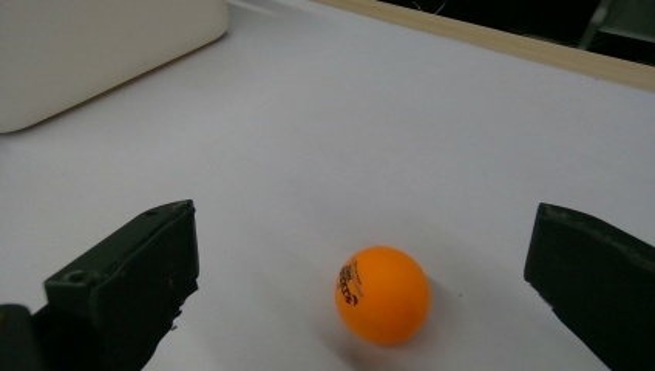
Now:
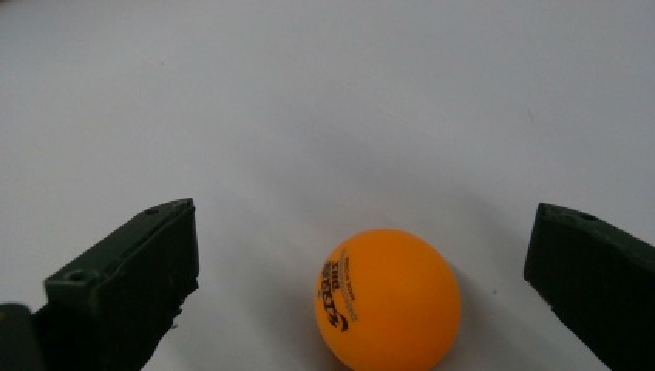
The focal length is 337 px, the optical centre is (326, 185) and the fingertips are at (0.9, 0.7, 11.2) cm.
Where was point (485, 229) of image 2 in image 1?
[452, 253]
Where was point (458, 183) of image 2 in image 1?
[433, 222]
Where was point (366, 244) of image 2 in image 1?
[368, 253]
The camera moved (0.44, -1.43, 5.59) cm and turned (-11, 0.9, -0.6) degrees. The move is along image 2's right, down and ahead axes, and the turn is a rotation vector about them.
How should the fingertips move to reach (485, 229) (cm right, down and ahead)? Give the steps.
Same point in image 1: (452, 253)
Lens distortion: small
Without the rotation = (452, 253) rotated by (11, -0.9, 0.6) degrees = (443, 188)
Shift in x = 443 - 485 = -42 px
Pixels from centre = 443 - 326 = 117 px
Depth = (focal length * move right - pixels from centre * move ahead) / shift = (337 * 0.44 - 117 * 5.59) / (-42) = (148.28 - 654.03) / (-42) = -505.75 / (-42) = 12.0 cm
Right of the camera = (x - centre x) * depth / focal length = (485 - 326) * 12.0 / 337 = 5.7 cm
Down from the camera = (y - centre y) * depth / focal length = (229 - 185) * 12.0 / 337 = 1.6 cm
From the fingertips = (right, down, depth) - fingertips = (5.7, 1.6, 12.0) - (0.9, 0.7, 11.2) = (4.8, 0.9, 0.8) cm
If I closed now, would that point be between the fingertips? maybe
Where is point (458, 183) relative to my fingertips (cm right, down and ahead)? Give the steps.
Same point in image 1: (433, 222)
Lens distortion: small
Without the rotation = (433, 222) rotated by (11, -0.9, 0.6) degrees = (427, 158)
Shift in x = 427 - 458 = -31 px
Pixels from centre = 427 - 326 = 101 px
Depth = (focal length * move right - pixels from centre * move ahead) / shift = (337 * 0.44 - 101 * 5.59) / (-31) = (148.28 - 564.59) / (-31) = -416.31 / (-31) = 13.4 cm
Right of the camera = (x - centre x) * depth / focal length = (458 - 326) * 13.4 / 337 = 5.2 cm
Down from the camera = (y - centre y) * depth / focal length = (183 - 185) * 13.4 / 337 = -0.1 cm
From the fingertips = (right, down, depth) - fingertips = (5.2, -0.1, 13.4) - (0.9, 0.7, 11.2) = (4.3, -0.8, 2.2) cm
If I closed now, would that point be between the fingertips? no
